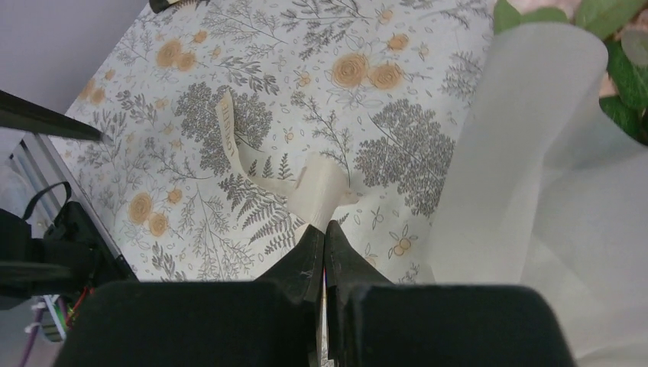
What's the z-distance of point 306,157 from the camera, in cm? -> About 34.0 centimetres.
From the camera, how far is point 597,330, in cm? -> The depth is 16.8 centimetres.
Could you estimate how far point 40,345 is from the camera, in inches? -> Its depth is about 16.3 inches.
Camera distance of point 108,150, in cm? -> It's roughly 45.9 centimetres from the lens.
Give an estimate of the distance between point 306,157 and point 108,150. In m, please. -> Approximately 0.309 metres.
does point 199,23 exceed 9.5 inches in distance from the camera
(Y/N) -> Y
